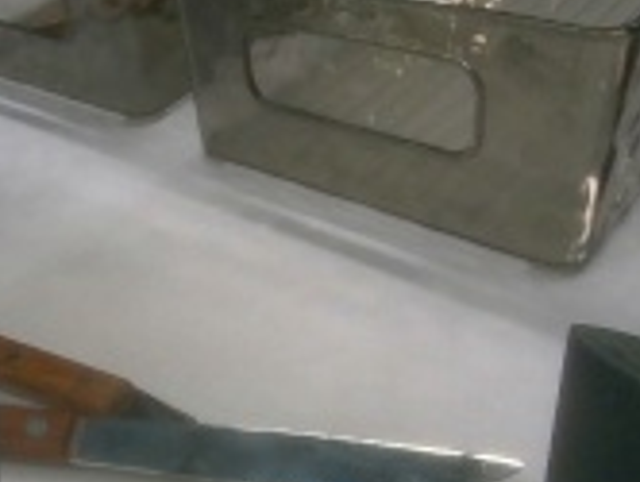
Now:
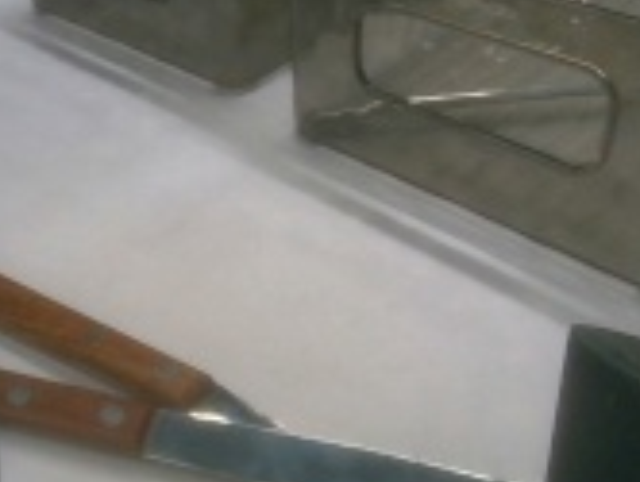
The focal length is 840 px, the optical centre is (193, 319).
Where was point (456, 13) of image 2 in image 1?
[334, 23]
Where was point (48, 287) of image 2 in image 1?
out of view
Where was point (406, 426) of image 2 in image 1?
[321, 409]
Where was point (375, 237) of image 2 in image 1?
[284, 240]
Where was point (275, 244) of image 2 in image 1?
[190, 257]
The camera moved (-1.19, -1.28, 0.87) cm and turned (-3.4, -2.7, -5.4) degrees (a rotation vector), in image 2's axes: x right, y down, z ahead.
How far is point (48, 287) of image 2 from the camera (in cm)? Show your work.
In image 1: out of view, so can't triangulate
Depth ≈ 26.9 cm
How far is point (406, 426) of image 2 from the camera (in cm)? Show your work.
In image 1: (321, 409)
Lens distortion: small
Corrected for the turn = (321, 409) rotated by (3.4, 2.7, 5.4) degrees = (354, 373)
Parallax in y = 373 - 426 = -53 px
Pixels from centre = 373 - 319 = 54 px
Depth = (focal length * move down - pixels from centre * move ahead) / parallax = (840 * (-1.28) - 54 * 0.87) / (-53) = (-1075.2 - 46.98) / (-53) = -1122.18 / (-53) = 21.2 cm
